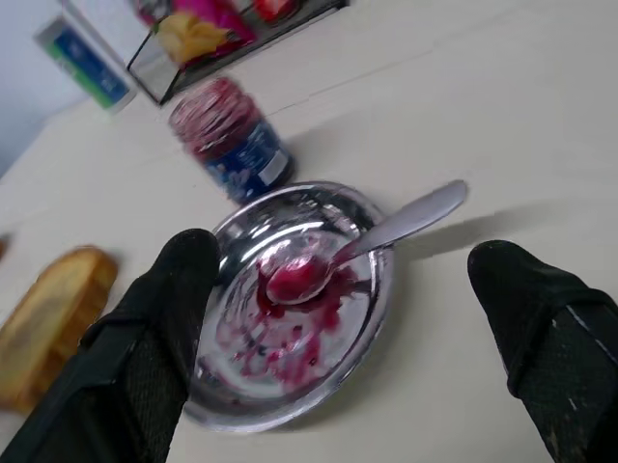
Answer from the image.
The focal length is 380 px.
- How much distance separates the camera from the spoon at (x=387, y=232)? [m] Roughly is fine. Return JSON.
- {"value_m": 0.18}
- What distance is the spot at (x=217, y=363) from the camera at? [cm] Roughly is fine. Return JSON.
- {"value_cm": 21}
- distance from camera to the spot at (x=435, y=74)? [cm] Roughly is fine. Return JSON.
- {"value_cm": 27}
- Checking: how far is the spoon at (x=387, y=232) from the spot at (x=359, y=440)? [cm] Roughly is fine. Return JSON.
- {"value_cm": 9}
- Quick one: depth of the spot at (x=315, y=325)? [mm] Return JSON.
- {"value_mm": 193}
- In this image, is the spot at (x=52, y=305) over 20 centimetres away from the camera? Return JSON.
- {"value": true}
